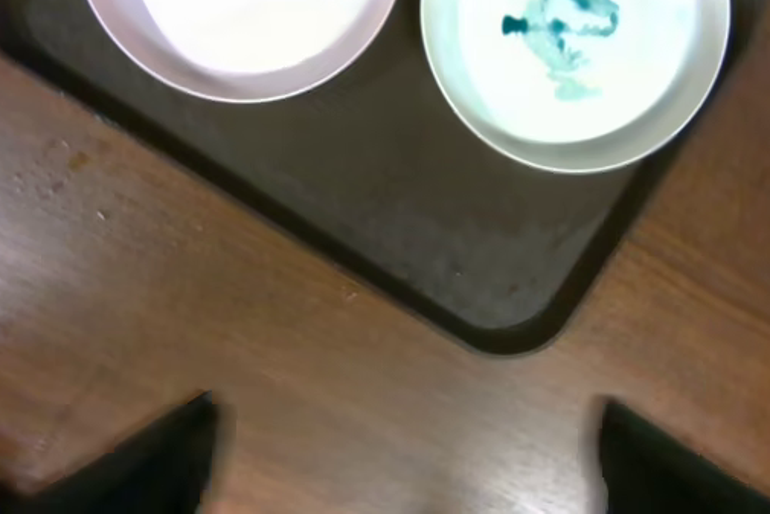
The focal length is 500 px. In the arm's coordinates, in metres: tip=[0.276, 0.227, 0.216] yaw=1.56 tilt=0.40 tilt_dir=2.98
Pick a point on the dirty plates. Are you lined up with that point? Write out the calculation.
Dirty plates: at (575, 57)
Going straight down, the gripper lands at: (383, 280)
Error right in the image ≈ 0.121 m
Error up in the image ≈ 0.142 m
Image right, in the arm's axes = (cos(yaw), sin(yaw)) = (cos(1.56), sin(1.56)) = (0.011, 1.000)
Image up, in the arm's axes = (-sin(yaw), cos(yaw)) = (-1.000, 0.011)
Move = error right × image right + error up × image up = 0.121 × (0.011, 1.000) + 0.142 × (-1.000, 0.011) = (-0.141, 0.123) m
New position = tip + move = (0.276, 0.227) + (-0.141, 0.123) = (0.135, 0.350) m
Distance to move = √((-0.141)² + 0.123²) = 0.187 m
Lined up (within 0.02 m)? 0.187 ≥ 0.02, so no
